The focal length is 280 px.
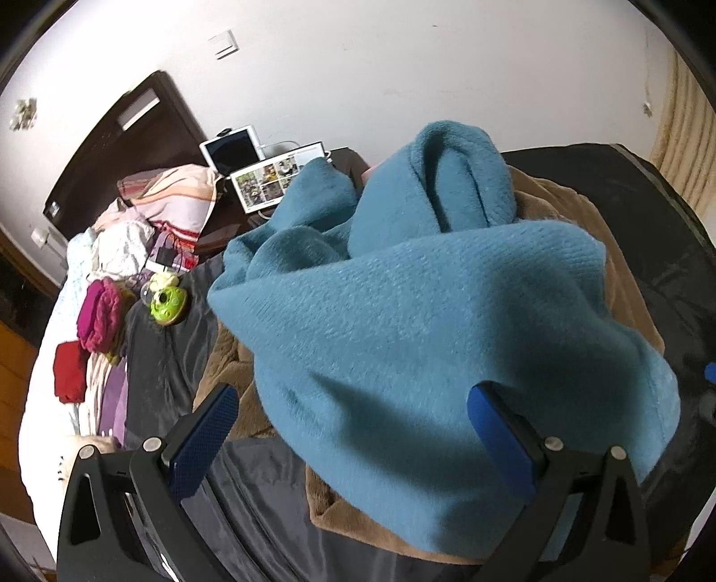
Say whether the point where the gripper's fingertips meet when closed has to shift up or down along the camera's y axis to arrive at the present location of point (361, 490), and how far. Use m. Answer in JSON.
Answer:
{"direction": "down", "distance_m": 0.074}

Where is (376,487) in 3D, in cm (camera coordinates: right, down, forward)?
(1.1, 10.0, 13.0)

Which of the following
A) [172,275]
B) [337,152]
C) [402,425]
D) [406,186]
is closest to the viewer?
[402,425]

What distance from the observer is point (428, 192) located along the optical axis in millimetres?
193

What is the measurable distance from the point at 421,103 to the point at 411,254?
84.8cm

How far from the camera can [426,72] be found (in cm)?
58.3

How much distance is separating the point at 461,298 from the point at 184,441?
10.9 centimetres

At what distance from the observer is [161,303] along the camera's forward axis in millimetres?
354

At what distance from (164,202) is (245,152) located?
17.38 inches

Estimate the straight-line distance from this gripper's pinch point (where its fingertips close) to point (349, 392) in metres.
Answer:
0.013

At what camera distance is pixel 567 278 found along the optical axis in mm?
91

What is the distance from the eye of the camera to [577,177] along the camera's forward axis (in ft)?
1.108

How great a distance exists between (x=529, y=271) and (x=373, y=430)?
106 millimetres

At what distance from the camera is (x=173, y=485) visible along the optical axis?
0.051 m

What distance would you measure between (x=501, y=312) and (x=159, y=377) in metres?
0.430

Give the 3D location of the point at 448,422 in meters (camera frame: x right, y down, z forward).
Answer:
(0.042, 0.054, 0.116)

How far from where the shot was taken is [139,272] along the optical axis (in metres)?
0.858

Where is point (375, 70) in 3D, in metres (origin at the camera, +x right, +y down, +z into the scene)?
(0.054, -0.702, 0.601)

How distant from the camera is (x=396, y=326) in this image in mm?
116

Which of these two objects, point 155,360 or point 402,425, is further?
point 155,360

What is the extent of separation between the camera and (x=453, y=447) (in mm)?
114

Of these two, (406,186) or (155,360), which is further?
(155,360)

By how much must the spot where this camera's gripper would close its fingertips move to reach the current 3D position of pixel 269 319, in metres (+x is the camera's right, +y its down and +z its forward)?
(-0.048, -0.028, 0.015)

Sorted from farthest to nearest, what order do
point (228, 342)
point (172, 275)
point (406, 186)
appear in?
point (172, 275) → point (228, 342) → point (406, 186)

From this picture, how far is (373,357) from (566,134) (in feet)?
3.413

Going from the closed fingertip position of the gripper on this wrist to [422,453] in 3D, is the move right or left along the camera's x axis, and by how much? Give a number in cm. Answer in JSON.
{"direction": "right", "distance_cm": 3.2}

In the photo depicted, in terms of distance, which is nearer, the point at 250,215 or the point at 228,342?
the point at 228,342
